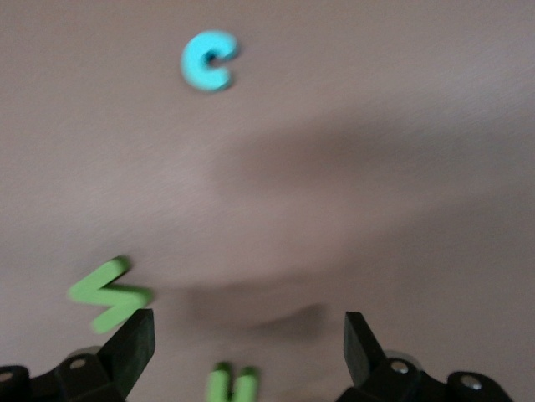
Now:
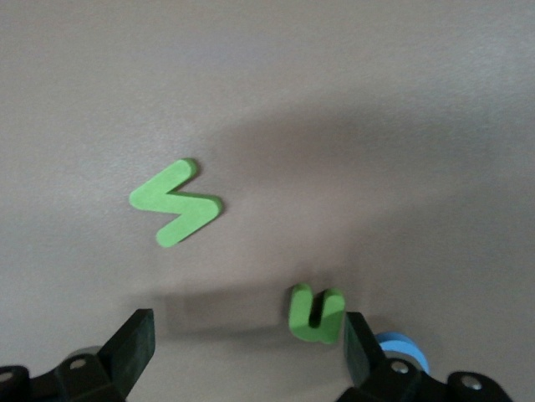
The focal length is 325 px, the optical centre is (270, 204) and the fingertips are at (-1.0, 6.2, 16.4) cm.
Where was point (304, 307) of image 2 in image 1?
[217, 387]
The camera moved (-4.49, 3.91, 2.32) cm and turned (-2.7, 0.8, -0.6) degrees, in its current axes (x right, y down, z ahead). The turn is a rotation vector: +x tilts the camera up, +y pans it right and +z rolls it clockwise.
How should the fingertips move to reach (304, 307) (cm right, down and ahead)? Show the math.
In image 1: (217, 387)
Lens distortion: small
Corrected for the turn = (217, 387) rotated by (2.7, -0.8, 0.6) degrees = (212, 367)
Shift in x = 212 - 304 = -92 px
Pixels from centre = 212 - 270 = -58 px
Depth = (focal length * move right - pixels from centre * move ahead) / shift = (325 * (-4.49) - (-58) * 2.32) / (-92) = (-1459.25 - (-134.56)) / (-92) = -1324.69 / (-92) = 14.4 cm
Right of the camera = (x - centre x) * depth / focal length = (304 - 270) * 14.4 / 325 = 1.5 cm
Down from the camera = (y - centre y) * depth / focal length = (307 - 204) * 14.4 / 325 = 4.6 cm
Offset = (right, down, depth) - fingertips = (1.5, 4.6, 14.4) - (-1.0, 6.2, 16.4) = (2.5, -1.6, -2.0) cm
Would closing now pinch that exact spot? no
